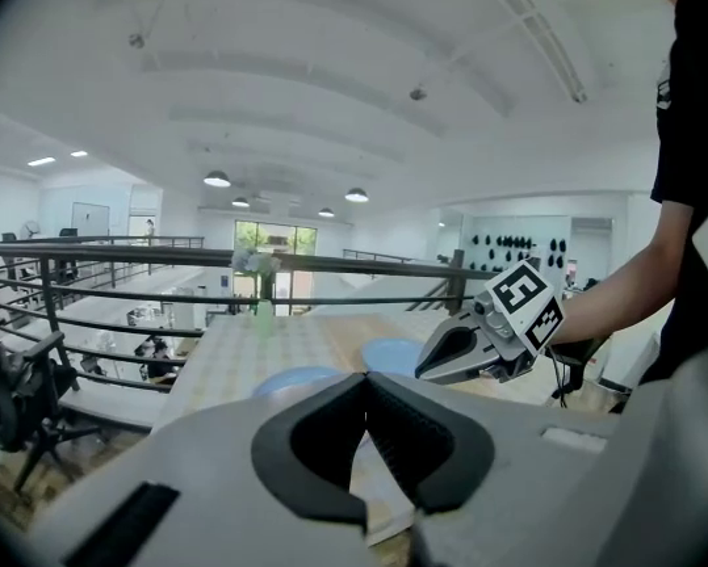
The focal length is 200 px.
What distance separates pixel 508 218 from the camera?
331.9cm

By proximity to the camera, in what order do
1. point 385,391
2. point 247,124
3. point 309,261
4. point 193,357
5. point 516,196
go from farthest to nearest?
point 247,124, point 516,196, point 309,261, point 193,357, point 385,391

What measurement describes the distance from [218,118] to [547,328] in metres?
4.572

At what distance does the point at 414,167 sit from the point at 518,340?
443.1cm

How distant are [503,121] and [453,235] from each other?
2523mm

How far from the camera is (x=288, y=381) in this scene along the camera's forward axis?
43.5cm

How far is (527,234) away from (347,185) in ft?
14.016

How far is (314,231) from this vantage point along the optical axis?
5.327m

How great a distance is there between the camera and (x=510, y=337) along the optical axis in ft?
0.611

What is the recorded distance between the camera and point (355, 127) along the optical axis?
9.685 feet

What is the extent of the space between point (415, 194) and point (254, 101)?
3443mm

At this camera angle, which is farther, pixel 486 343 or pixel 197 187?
pixel 197 187

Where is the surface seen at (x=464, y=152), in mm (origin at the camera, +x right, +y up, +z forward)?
(1891, 2260, 2741)

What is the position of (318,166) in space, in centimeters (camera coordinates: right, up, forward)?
(-82.6, 263.6, 403.7)

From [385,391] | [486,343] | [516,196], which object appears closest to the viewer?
[385,391]

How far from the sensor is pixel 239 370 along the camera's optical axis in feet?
1.481

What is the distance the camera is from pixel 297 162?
387.5 cm

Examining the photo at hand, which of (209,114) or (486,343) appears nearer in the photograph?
(486,343)

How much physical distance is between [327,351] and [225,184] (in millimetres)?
4104

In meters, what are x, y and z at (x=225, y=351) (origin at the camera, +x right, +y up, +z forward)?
(-0.377, -0.201, 0.521)

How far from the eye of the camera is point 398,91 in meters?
2.083

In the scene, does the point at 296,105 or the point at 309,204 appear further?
the point at 309,204

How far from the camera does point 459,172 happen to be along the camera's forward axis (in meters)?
2.936
